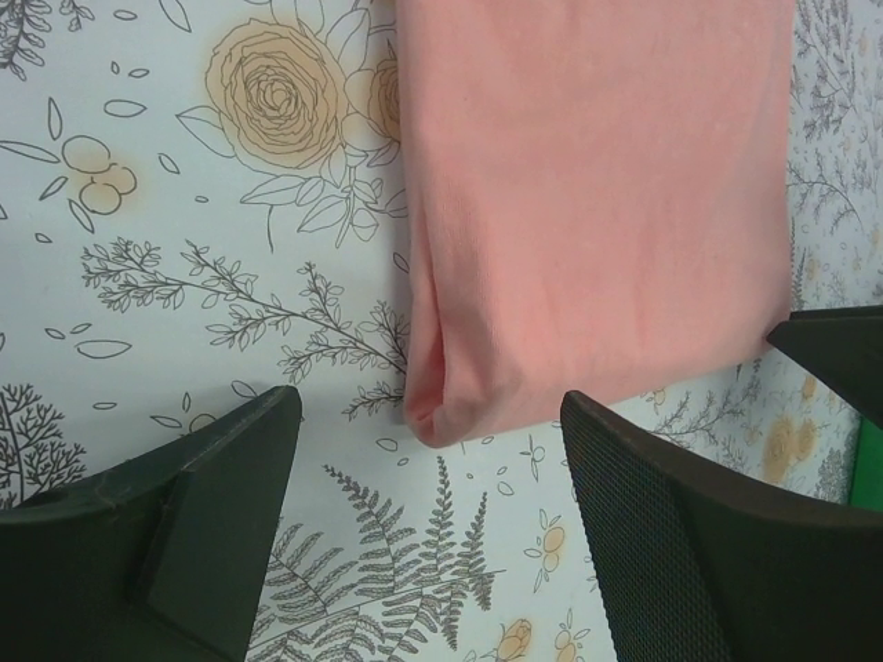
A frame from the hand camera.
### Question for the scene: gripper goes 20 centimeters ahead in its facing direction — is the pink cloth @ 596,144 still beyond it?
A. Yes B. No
B

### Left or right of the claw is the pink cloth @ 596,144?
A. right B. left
A

